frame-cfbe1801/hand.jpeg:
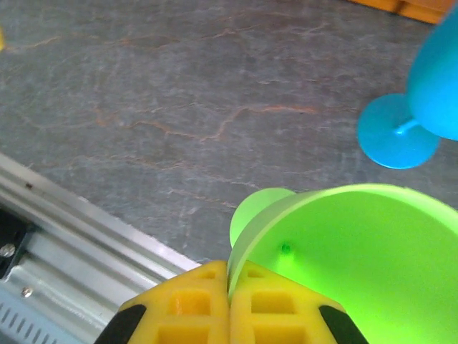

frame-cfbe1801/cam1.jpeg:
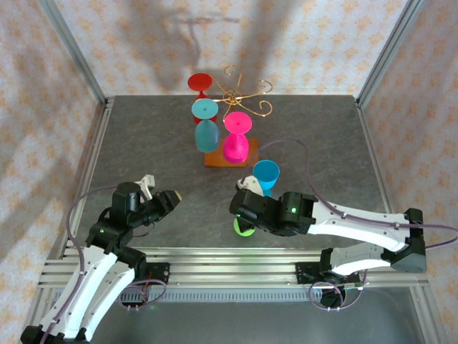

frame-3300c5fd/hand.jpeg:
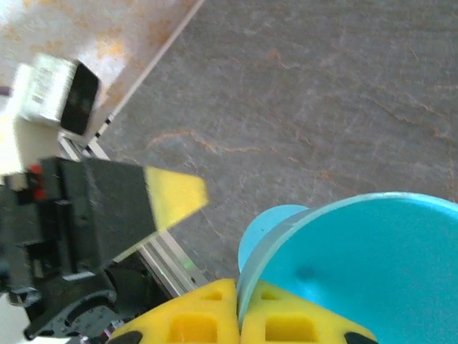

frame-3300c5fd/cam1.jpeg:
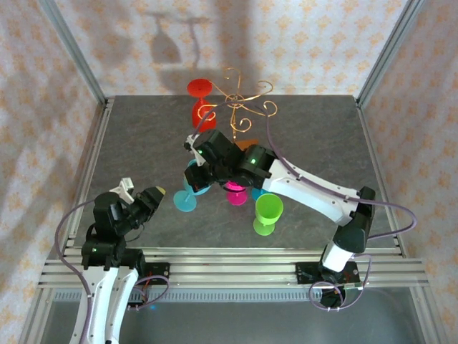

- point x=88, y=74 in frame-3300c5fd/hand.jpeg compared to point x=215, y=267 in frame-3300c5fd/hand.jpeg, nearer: point x=88, y=74 in frame-3300c5fd/hand.jpeg
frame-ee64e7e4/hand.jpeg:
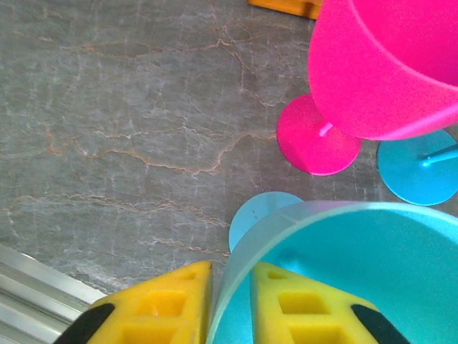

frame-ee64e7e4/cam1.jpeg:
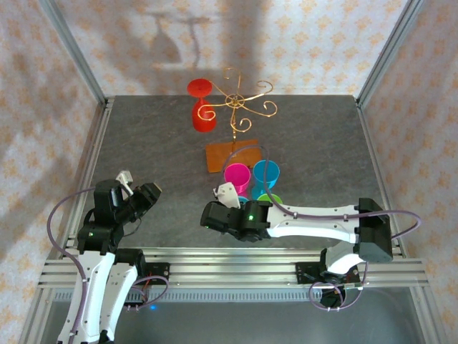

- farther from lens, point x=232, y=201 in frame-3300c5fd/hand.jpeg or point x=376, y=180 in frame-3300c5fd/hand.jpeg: point x=232, y=201 in frame-3300c5fd/hand.jpeg
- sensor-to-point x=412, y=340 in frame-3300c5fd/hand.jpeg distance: 4 inches
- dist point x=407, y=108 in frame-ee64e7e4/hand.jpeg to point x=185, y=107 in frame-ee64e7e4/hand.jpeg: 7 inches
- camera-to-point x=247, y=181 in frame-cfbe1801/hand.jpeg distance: 11 inches
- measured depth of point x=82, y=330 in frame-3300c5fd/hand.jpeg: 13 inches
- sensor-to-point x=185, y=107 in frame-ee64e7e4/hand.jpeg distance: 10 inches
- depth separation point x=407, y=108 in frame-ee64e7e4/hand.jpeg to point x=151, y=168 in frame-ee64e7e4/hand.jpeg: 6 inches
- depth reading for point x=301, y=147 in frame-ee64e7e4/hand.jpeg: 10 inches
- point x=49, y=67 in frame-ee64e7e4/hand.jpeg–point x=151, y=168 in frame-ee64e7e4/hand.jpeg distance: 5 inches
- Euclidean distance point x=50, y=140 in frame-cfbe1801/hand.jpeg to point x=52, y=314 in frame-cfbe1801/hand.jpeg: 8 inches
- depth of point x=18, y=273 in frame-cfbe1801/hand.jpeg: 12 inches
